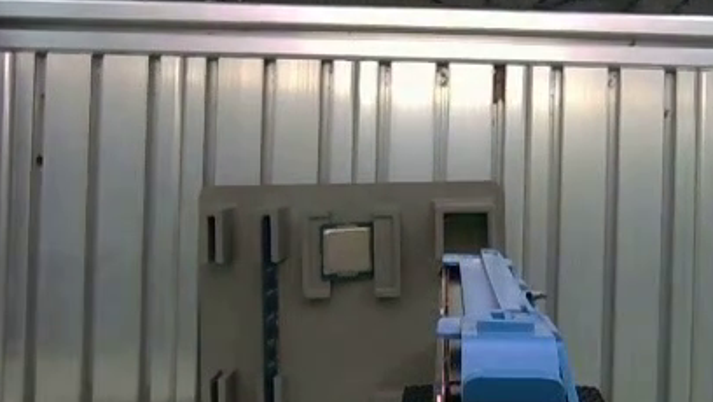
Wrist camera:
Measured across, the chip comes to 32 mm.
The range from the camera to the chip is 464 mm.
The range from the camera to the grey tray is 471 mm.
